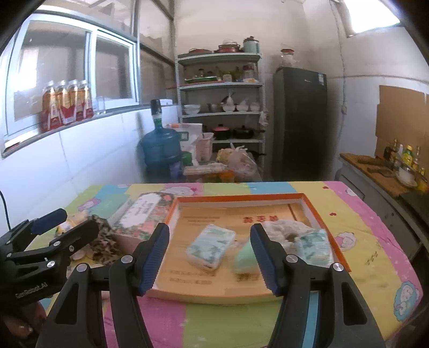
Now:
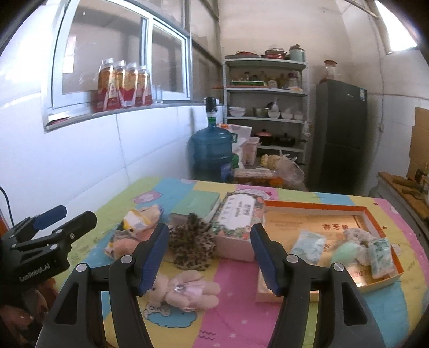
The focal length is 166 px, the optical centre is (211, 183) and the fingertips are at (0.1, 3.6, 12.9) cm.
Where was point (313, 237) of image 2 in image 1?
[217, 233]
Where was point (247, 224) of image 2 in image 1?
[141, 222]
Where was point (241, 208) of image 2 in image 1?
[143, 207]
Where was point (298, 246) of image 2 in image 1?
[196, 243]
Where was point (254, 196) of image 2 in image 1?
[162, 195]
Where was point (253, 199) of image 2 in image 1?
[158, 198]
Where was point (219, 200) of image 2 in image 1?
[129, 202]
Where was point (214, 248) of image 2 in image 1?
[115, 245]
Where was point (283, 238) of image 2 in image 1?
[191, 234]
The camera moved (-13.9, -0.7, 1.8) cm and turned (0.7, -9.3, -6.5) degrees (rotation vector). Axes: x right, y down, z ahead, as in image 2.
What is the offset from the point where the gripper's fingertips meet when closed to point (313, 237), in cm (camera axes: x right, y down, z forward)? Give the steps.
Match in image 1: (217, 233)
Lens distortion: too large to triangulate
Estimated depth ≈ 24.0 cm
Right of the camera ≈ 18.2 cm
Down from the camera ≈ 9.6 cm
From the fingertips = (right, down, depth) - fingertips = (18.2, 9.6, 24.0) - (0.1, 3.6, 12.9) = (18.1, 6.0, 11.1) cm
Between the fingers? no
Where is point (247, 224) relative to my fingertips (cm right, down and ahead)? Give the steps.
Match in image 1: (141, 222)
Lens distortion: too large to triangulate
Estimated depth ≈ 25.4 cm
Right of the camera ≈ 5.8 cm
Down from the camera ≈ 6.6 cm
From the fingertips = (right, down, depth) - fingertips = (5.8, 6.6, 25.4) - (0.1, 3.6, 12.9) = (5.7, 3.0, 12.5) cm
Between the fingers? no
